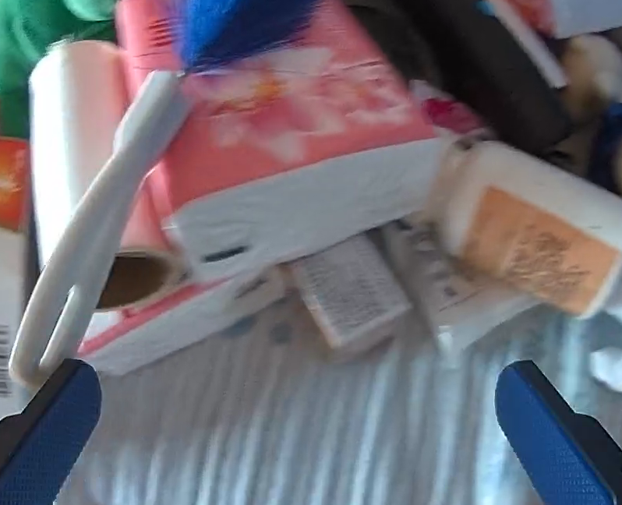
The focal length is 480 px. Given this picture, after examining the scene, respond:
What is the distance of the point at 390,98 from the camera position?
0.144 meters

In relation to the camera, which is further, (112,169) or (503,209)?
(503,209)

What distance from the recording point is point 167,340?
19.4cm

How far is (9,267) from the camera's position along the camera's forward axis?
6.36 inches

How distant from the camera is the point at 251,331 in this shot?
8.31 inches

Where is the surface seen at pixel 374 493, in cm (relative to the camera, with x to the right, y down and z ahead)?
(2.6, 10.0, 17.9)

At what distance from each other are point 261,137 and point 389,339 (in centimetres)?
11.0

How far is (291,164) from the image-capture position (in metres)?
0.132

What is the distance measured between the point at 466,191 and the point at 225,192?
91mm

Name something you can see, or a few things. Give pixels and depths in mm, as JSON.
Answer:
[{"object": "pink tissue pack", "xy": [300, 127], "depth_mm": 136}, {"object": "orange label", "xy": [534, 229], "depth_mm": 161}, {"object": "white roll", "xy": [69, 139], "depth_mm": 143}]

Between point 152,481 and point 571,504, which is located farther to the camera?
point 152,481

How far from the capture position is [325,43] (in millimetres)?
153

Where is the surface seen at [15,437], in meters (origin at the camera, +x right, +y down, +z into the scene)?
(-0.056, 0.036, 0.074)

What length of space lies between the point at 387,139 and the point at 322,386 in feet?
0.365

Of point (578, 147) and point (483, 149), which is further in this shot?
point (578, 147)

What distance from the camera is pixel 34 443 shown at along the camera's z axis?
0.077m

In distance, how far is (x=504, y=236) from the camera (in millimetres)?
169
